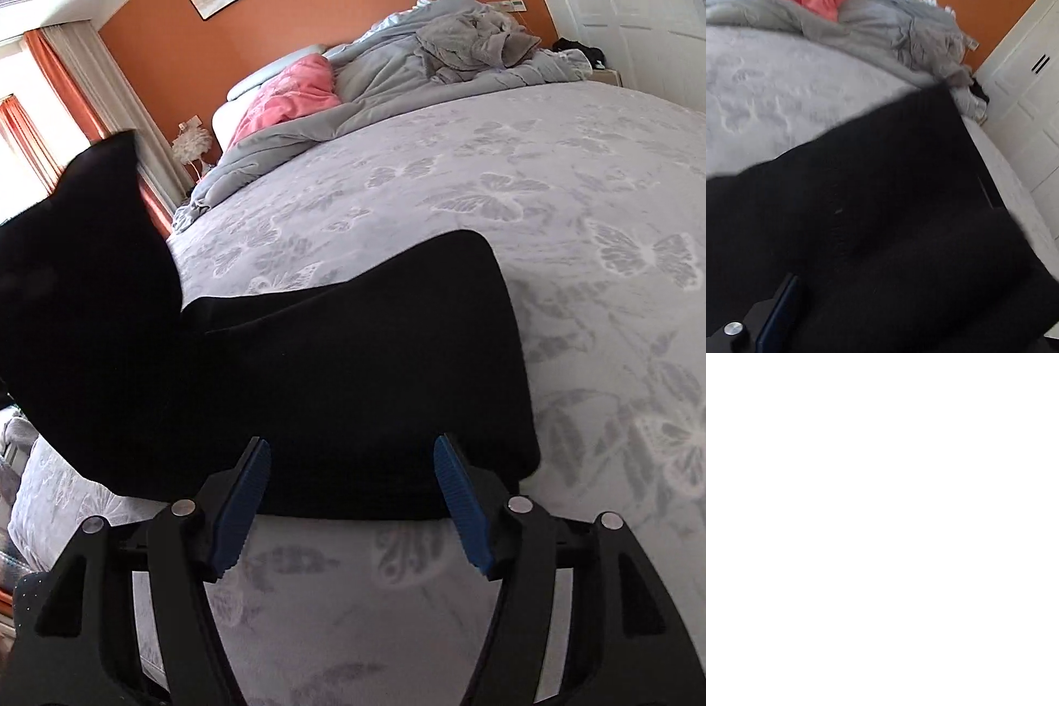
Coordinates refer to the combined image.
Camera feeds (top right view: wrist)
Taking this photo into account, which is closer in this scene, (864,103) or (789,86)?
(789,86)

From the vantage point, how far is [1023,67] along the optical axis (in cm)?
195.5

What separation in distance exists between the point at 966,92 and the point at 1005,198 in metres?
0.79

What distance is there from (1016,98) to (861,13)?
1.54m

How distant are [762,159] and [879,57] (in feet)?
3.18

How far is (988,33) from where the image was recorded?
2.01 metres

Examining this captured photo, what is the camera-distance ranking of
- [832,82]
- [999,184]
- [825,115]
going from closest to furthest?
[825,115]
[832,82]
[999,184]

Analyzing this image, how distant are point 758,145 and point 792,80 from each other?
29.6 centimetres

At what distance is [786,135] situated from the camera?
0.41m

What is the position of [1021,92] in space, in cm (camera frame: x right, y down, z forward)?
(123.5, -79.5, 194.9)

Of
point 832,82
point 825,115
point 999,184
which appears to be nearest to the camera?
point 825,115

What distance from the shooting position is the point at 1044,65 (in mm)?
1754

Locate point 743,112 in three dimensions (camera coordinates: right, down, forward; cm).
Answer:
(-24.6, -12.3, 39.6)

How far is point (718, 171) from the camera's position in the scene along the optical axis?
284 millimetres

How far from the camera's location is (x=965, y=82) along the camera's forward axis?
4.413 feet

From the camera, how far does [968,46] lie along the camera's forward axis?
207.1 centimetres

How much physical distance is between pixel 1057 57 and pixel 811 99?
2177 mm

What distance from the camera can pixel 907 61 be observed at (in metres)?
1.29

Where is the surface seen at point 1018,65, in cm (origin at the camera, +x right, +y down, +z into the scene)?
(129.5, -111.4, 202.3)

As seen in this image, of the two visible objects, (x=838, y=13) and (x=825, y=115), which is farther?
(x=838, y=13)

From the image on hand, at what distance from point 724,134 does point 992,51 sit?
2578 millimetres

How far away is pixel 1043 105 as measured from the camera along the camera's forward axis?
171.8cm

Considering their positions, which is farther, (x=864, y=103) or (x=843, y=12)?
(x=843, y=12)
